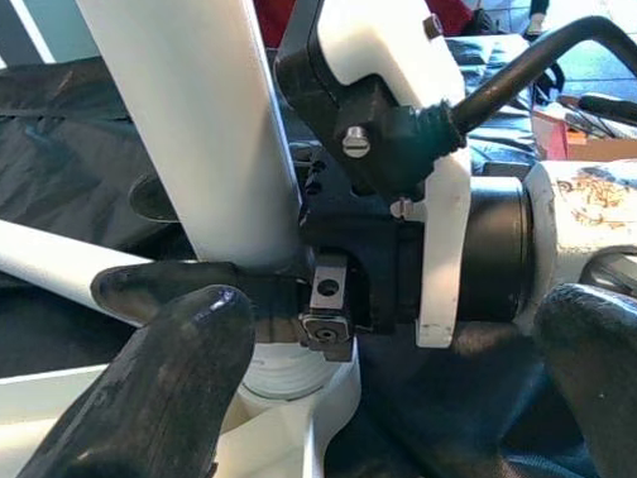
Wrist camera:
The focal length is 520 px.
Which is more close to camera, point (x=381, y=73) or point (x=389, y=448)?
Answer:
Point (x=381, y=73).
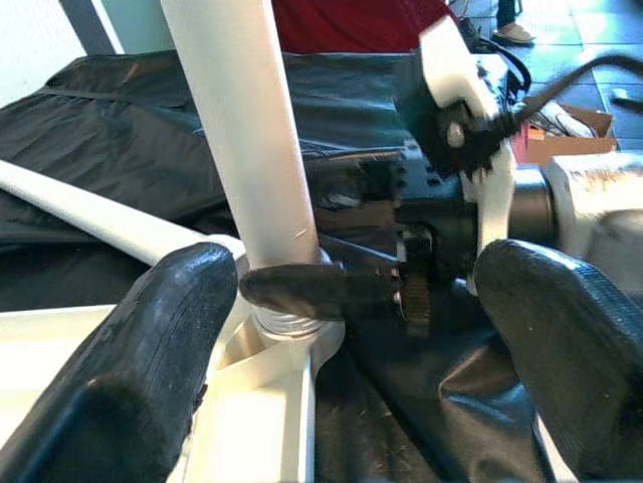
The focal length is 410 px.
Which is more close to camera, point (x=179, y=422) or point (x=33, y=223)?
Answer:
Point (x=179, y=422).
